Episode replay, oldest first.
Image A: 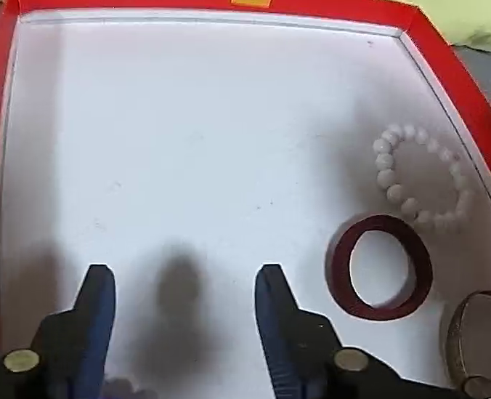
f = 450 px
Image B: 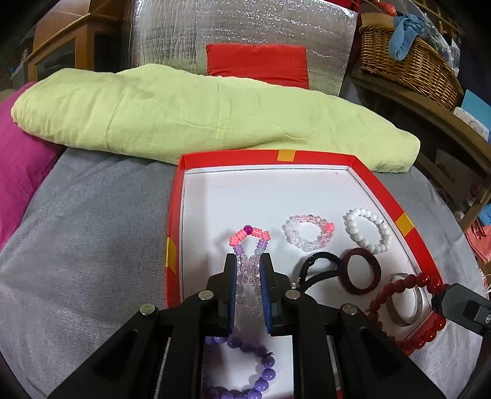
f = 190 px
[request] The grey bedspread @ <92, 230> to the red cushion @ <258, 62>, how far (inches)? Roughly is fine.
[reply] about 29 inches
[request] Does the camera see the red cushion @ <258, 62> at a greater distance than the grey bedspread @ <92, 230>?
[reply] yes
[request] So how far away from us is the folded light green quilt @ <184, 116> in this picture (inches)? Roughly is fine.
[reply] about 8 inches
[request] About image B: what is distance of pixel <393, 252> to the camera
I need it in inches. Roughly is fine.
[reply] about 7 inches
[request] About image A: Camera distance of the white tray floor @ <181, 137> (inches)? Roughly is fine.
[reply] about 8 inches
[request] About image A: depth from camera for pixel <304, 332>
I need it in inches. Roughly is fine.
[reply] about 4 inches
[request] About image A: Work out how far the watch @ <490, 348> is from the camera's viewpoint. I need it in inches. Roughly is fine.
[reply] about 7 inches
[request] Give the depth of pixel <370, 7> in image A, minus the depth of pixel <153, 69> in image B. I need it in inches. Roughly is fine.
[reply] -4 inches
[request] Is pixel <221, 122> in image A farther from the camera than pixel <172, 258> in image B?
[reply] yes
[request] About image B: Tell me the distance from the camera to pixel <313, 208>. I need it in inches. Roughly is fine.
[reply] about 8 inches
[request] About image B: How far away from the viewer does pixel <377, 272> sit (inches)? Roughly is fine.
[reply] about 6 inches
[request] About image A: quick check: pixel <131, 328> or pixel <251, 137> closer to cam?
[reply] pixel <131, 328>
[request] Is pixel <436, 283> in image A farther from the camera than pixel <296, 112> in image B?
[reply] no
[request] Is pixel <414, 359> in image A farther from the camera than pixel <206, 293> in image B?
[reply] yes
